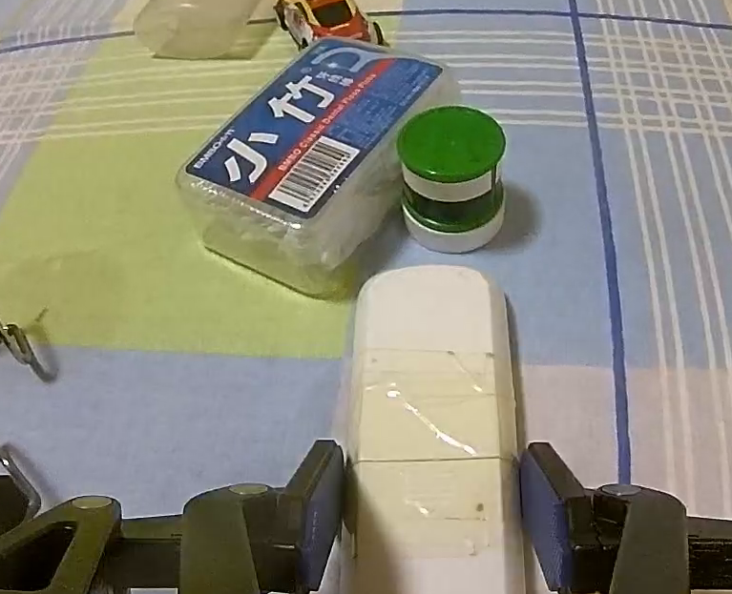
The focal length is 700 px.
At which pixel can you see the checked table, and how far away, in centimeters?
[674,107], 24.5 centimeters

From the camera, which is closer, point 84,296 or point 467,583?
point 467,583

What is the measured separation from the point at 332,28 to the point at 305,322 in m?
0.13

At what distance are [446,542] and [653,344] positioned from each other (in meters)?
0.09

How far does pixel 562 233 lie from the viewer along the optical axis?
21.6 cm

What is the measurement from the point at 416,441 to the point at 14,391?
0.14 metres

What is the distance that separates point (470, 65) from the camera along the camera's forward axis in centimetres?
27.0

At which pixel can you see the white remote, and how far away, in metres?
(435, 440), 0.145 metres

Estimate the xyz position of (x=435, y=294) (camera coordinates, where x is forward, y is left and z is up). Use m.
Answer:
(0.182, -0.018, 0.001)

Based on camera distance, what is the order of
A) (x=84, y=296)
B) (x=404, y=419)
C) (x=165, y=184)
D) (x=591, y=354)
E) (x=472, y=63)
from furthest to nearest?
(x=472, y=63), (x=165, y=184), (x=84, y=296), (x=591, y=354), (x=404, y=419)

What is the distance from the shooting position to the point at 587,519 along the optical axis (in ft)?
0.32

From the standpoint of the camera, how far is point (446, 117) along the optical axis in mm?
204

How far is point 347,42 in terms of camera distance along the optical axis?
238mm

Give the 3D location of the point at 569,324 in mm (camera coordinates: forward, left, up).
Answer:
(196, -57, -8)

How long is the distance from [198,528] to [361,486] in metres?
0.06

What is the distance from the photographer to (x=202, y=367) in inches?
7.97

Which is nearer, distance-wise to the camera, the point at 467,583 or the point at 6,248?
the point at 467,583

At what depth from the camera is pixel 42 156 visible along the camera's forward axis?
27.2cm

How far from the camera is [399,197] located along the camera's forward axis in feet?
0.71
